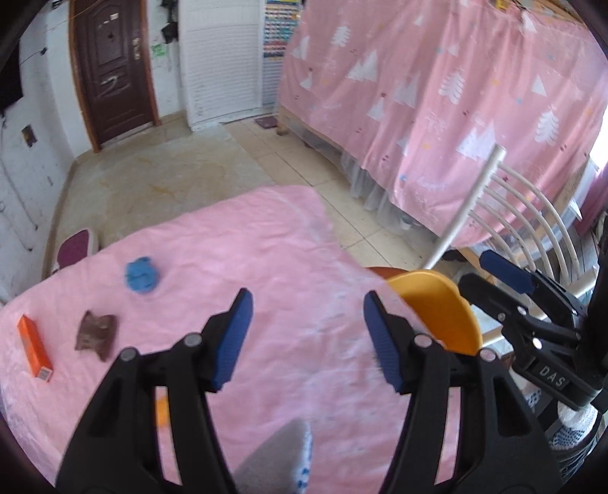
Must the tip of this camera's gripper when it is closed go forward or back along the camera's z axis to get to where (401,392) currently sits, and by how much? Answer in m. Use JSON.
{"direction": "back", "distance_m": 0.068}

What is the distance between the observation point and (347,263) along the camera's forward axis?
0.746 ft

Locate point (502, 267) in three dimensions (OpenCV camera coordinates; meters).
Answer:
(0.164, 0.023, 0.145)

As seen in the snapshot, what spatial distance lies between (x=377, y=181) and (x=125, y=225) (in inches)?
61.67

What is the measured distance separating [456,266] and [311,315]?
1.348 meters

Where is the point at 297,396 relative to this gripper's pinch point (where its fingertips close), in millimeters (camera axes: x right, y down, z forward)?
(-7, 83, 18)

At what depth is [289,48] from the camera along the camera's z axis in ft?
4.373

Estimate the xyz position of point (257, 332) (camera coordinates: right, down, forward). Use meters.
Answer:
(-0.041, 0.075, 0.178)

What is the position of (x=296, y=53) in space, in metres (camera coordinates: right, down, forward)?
(-0.081, -1.376, 1.312)

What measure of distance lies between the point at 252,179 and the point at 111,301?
1.429 metres

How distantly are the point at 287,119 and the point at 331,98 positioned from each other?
1.719 ft

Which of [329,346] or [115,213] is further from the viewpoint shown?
[115,213]

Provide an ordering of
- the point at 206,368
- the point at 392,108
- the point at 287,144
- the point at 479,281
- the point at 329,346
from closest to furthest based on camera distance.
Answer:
the point at 206,368, the point at 479,281, the point at 329,346, the point at 392,108, the point at 287,144

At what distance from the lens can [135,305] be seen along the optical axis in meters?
0.177

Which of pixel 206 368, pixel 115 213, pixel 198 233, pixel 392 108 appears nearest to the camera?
pixel 206 368

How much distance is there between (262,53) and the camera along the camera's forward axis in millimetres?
1697

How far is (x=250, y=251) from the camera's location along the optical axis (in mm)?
224

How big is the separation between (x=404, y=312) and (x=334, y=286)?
7.0 cm

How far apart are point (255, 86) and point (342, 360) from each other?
249.1cm

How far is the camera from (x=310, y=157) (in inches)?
67.84

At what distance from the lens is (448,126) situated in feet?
2.854

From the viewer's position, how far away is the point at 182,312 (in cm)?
18.2

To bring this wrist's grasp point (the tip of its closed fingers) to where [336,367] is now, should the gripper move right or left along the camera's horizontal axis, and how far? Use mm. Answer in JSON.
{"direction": "right", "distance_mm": 23}

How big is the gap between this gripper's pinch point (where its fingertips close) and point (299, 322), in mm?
66

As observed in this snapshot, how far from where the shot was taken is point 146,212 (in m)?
1.245

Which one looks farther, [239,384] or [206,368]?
[239,384]

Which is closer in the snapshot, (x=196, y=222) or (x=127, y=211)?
(x=196, y=222)
